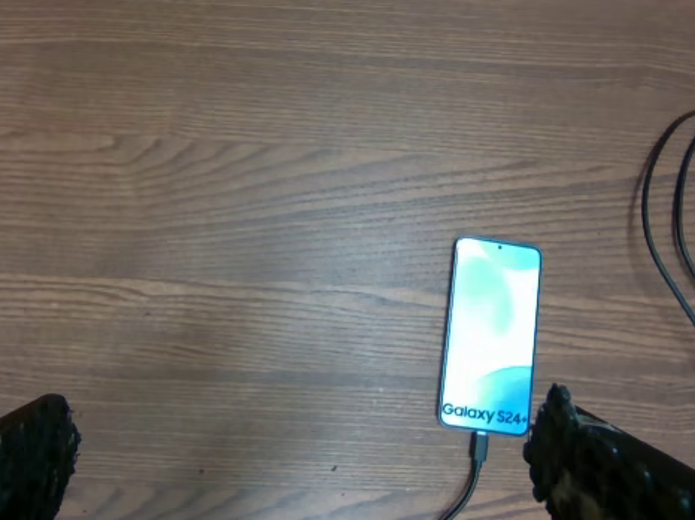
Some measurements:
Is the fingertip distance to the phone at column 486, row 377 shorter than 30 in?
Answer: yes
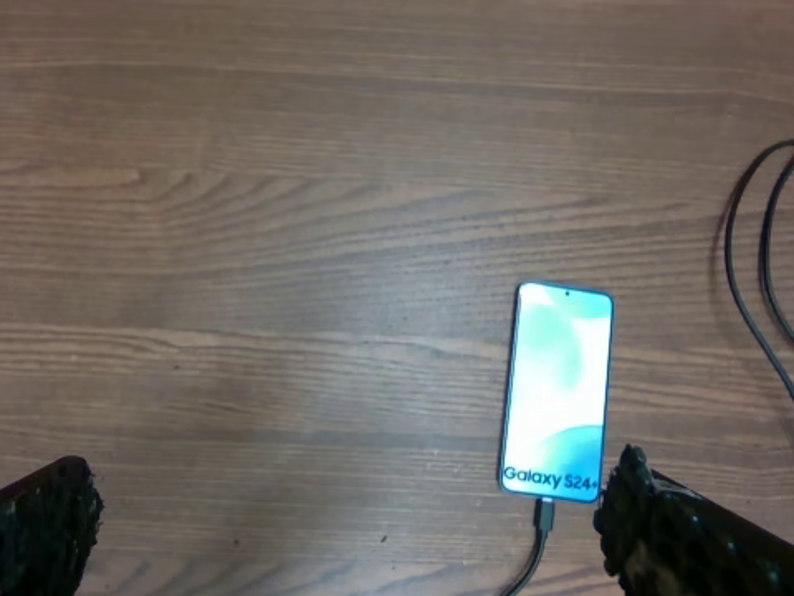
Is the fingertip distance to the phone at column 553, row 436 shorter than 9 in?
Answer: no
